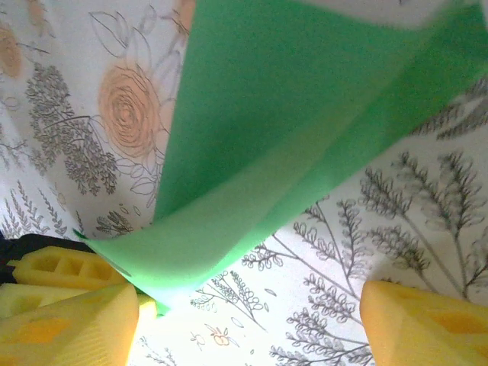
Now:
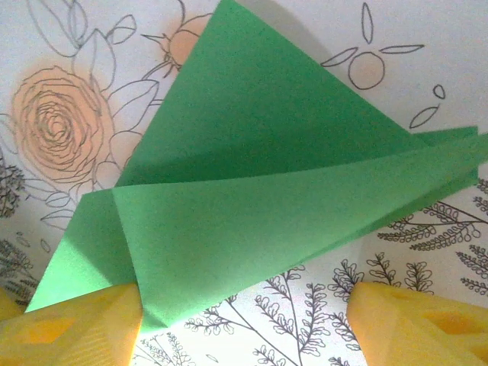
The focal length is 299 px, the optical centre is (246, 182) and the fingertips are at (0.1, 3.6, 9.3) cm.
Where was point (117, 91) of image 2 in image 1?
[155, 70]
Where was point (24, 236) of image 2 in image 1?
[124, 206]
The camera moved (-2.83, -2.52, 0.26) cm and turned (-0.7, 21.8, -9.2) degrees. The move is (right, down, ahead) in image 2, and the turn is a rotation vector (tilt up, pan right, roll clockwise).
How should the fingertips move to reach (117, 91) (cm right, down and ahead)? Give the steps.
Same point in image 1: (155, 70)
Lens distortion: small
Corrected for the turn = (155, 70) rotated by (0.7, -21.8, 9.2) degrees = (32, 15)
Shift in x = 32 - 117 = -85 px
Pixels from centre = 32 - 246 = -214 px
Depth = (focal length * move right - pixels from centre * move ahead) / shift = (299 * (-2.83) - (-214) * 0.26) / (-85) = (-846.17 - (-55.64)) / (-85) = -790.53 / (-85) = 9.3 cm
Right of the camera = (x - centre x) * depth / focal length = (117 - 246) * 9.3 / 299 = -4.0 cm
Down from the camera = (y - centre y) * depth / focal length = (91 - 182) * 9.3 / 299 = -2.8 cm
From the fingertips = (right, down, depth) - fingertips = (-4.0, -2.8, 9.3) - (0.1, 3.6, 9.3) = (-4.1, -6.4, 0.0) cm
If I closed now, would that point be between the fingertips? no
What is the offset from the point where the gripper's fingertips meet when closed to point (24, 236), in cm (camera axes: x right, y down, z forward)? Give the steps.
Same point in image 1: (124, 206)
Lens distortion: small
Corrected for the turn = (124, 206) rotated by (0.7, -21.8, 9.2) degrees = (-45, 172)
Shift in x = -45 - 24 = -69 px
Pixels from centre = -45 - 246 = -291 px
Depth = (focal length * move right - pixels from centre * move ahead) / shift = (299 * (-2.83) - (-291) * 0.26) / (-69) = (-846.17 - (-75.66)) / (-69) = -770.51 / (-69) = 11.2 cm
Right of the camera = (x - centre x) * depth / focal length = (24 - 246) * 11.2 / 299 = -8.3 cm
Down from the camera = (y - centre y) * depth / focal length = (236 - 182) * 11.2 / 299 = 2.0 cm
From the fingertips = (right, down, depth) - fingertips = (-8.3, 2.0, 11.2) - (0.1, 3.6, 9.3) = (-8.4, -1.6, 1.9) cm
If I closed now, would that point be between the fingertips? no
